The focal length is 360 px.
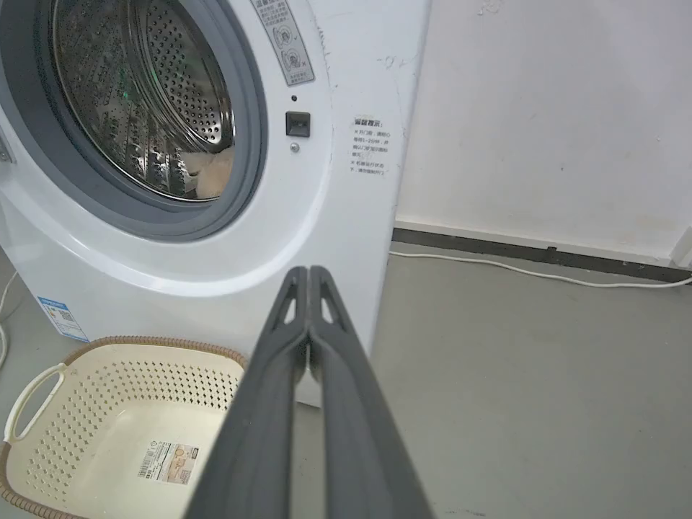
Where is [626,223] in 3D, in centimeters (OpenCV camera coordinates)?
(62.7, -8.1, 85.9)

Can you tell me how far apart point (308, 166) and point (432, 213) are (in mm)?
650

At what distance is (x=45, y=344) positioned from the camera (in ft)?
2.158

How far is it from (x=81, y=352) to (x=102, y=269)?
131 millimetres

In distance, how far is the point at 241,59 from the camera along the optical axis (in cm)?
29.0

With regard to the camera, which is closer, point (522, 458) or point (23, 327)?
point (522, 458)

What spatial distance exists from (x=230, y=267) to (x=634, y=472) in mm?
691

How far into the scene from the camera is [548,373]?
0.713m

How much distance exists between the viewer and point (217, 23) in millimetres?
274

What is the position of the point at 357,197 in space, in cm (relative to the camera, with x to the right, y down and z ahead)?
(1.0, -5.7, 33.0)

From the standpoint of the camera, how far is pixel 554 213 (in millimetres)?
874

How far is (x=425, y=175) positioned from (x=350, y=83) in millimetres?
639

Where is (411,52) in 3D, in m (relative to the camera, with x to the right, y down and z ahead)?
(0.046, -0.147, 0.255)

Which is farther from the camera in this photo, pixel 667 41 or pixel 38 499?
pixel 667 41

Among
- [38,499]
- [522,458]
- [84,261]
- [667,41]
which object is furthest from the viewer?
[667,41]

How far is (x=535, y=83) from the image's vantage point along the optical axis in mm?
723

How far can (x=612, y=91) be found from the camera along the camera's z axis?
0.709m

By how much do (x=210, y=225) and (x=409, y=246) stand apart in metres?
0.673

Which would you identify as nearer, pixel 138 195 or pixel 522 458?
pixel 138 195

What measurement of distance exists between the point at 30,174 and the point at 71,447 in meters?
0.408

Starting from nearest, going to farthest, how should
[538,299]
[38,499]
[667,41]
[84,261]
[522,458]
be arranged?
[38,499], [84,261], [522,458], [667,41], [538,299]

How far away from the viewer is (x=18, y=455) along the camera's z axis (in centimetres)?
38.0

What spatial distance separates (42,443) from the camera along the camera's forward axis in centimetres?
42.2
